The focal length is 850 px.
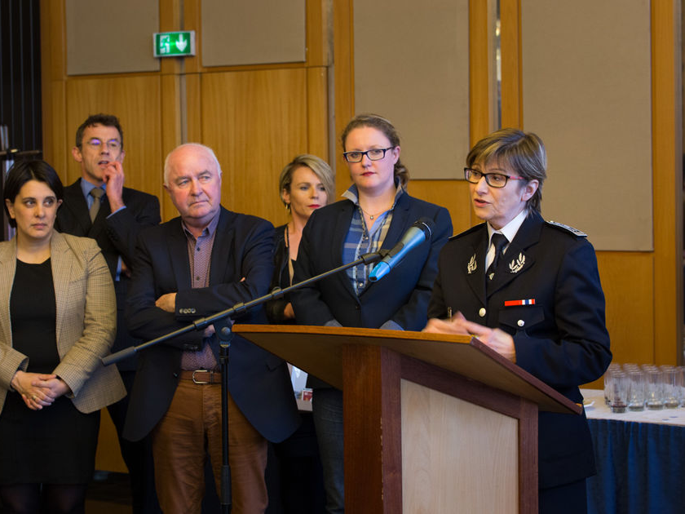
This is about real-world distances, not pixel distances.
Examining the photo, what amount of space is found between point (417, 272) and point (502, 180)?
813mm

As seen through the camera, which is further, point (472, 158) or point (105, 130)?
point (105, 130)

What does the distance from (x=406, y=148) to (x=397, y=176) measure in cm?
221

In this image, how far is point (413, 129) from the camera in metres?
5.37

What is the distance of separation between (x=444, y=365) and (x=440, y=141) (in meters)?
3.68

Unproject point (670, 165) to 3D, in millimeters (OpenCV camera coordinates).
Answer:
(1846, -517, 4855)

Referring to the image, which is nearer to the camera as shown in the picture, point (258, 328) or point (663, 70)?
point (258, 328)

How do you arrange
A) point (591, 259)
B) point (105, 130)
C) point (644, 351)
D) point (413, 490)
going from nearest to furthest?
point (413, 490), point (591, 259), point (105, 130), point (644, 351)

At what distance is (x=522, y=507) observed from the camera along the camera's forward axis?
6.30 ft

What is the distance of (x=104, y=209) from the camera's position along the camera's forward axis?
404 cm

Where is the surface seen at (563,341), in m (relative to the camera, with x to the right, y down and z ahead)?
(0.55, 0.21, 2.15)

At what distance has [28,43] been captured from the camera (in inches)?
222

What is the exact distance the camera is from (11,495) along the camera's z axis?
10.1ft

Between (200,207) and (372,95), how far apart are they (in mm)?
2644

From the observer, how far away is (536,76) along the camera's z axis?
511cm

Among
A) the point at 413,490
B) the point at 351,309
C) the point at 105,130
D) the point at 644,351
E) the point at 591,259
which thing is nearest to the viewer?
the point at 413,490

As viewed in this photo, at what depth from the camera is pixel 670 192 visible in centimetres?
486

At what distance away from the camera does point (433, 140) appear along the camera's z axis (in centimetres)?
534

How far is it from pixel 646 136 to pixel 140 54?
3.34m

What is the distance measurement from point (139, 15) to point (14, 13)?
2.70 feet

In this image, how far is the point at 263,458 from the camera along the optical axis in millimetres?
3012

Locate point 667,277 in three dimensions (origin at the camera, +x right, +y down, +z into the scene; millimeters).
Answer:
(1842, 118, 4894)

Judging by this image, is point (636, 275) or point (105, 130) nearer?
point (105, 130)
